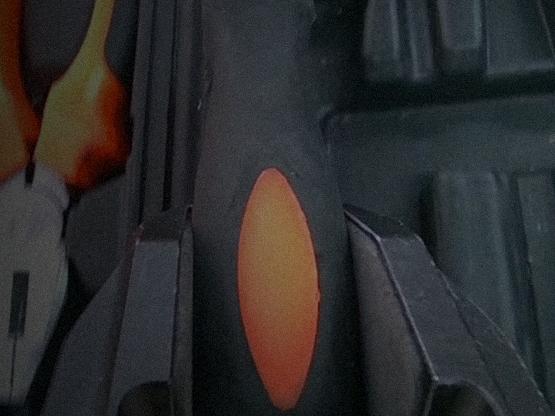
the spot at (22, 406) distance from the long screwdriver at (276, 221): 0.072 metres
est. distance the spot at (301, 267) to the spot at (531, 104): 0.073 metres
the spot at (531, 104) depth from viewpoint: 0.121 metres
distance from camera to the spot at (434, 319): 0.065 metres
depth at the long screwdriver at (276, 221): 0.077 metres
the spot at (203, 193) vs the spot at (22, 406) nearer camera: the spot at (203, 193)
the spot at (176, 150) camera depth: 0.114 metres
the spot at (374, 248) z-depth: 0.076 metres
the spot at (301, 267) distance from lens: 0.076 metres
